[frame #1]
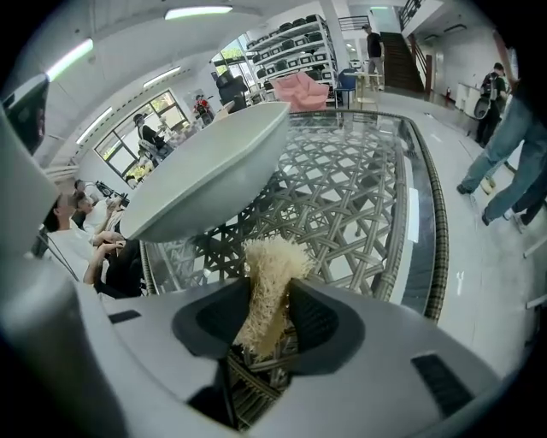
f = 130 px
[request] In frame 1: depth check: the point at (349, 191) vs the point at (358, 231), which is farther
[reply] The point at (349, 191).
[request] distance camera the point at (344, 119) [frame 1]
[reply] About 27.7 cm.
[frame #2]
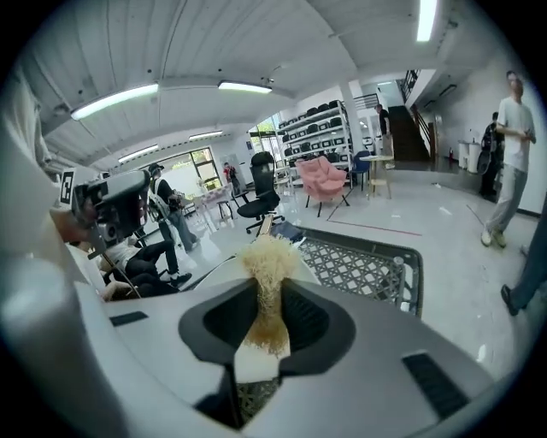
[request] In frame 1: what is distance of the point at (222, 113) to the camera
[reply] About 28.0 cm.
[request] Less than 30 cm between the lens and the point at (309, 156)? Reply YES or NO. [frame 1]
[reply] YES.
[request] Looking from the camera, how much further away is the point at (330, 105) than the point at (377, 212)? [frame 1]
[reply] About 212.4 cm.
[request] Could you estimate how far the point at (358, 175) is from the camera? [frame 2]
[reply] About 276.7 cm.
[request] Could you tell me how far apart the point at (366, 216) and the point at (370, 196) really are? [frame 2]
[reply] About 84.4 cm.
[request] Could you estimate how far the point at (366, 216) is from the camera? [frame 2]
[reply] About 162.5 cm.
